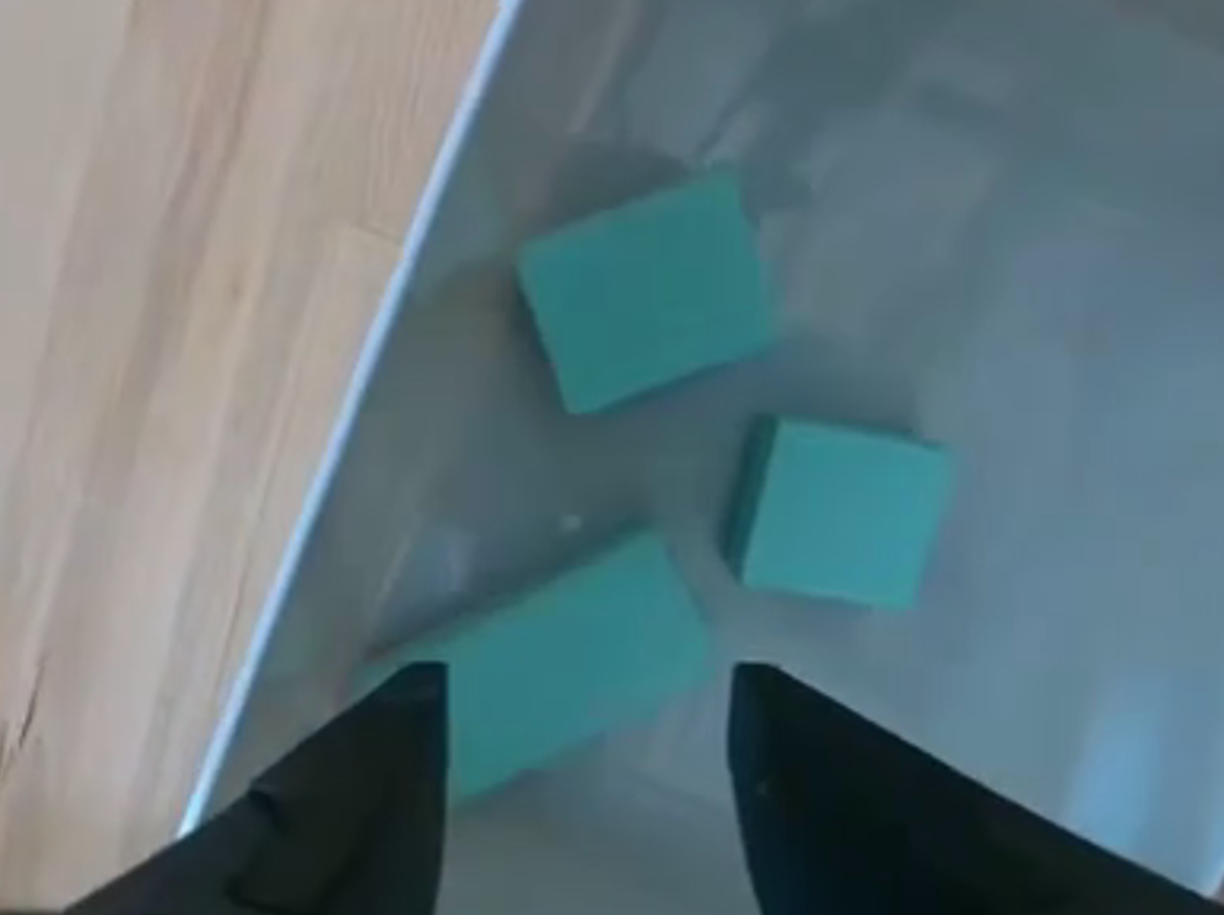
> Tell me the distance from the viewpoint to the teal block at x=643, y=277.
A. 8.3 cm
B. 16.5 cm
B. 16.5 cm
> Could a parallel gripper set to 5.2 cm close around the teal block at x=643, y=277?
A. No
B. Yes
B. Yes
